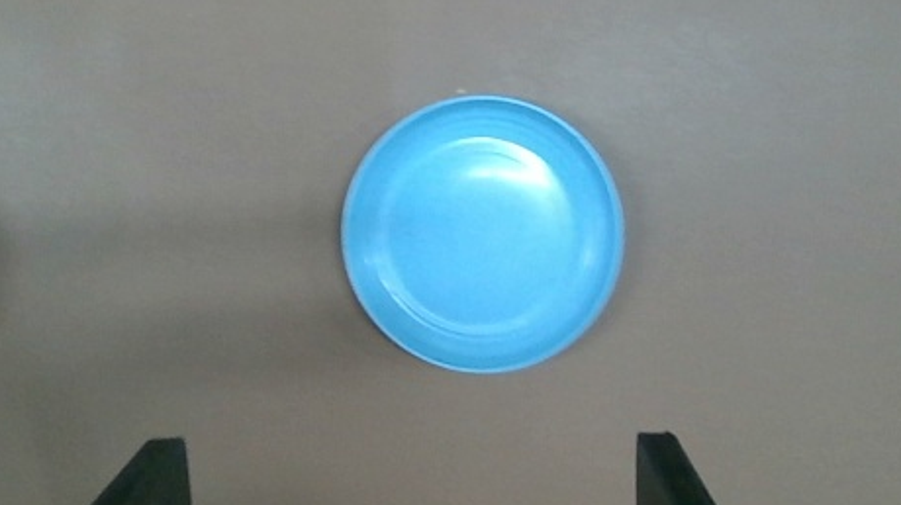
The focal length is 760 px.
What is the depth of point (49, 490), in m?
0.578
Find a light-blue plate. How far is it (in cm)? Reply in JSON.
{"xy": [482, 226], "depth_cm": 55.6}
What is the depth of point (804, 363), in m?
0.557
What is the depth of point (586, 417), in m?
0.564
